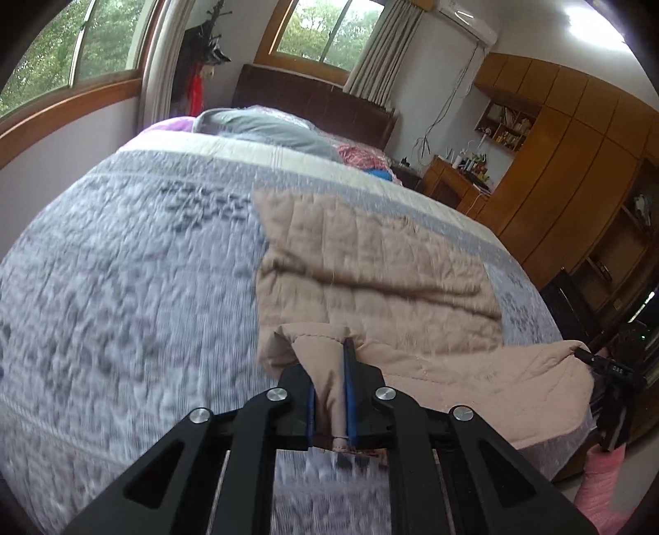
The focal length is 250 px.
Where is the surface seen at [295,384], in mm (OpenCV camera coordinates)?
(-13, 41, 92)

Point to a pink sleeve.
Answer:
(601,482)

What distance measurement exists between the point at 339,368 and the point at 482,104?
370.6 cm

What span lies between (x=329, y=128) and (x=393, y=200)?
2174mm

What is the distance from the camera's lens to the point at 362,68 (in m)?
1.907

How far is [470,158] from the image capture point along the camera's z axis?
257.5 cm

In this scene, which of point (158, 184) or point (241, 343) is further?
point (158, 184)

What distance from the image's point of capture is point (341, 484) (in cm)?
17.7

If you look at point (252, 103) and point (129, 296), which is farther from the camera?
point (252, 103)

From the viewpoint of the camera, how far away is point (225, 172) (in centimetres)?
47.3

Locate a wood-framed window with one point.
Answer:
(74, 45)

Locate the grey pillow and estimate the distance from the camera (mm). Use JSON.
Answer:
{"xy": [264, 128], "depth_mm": 887}

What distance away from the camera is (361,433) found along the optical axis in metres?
0.069

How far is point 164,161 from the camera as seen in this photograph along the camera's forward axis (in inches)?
16.98

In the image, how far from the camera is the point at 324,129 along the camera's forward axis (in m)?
2.338

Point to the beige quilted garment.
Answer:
(363, 264)

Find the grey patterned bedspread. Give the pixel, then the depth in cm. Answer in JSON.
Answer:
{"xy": [124, 268], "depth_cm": 24.0}

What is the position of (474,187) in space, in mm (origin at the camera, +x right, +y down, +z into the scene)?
(1445, -921, 2081)

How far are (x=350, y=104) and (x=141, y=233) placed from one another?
265.3 centimetres

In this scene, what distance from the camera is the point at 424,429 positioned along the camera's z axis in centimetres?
6.2

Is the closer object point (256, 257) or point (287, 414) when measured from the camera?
point (287, 414)

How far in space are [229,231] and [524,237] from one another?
2.065 m
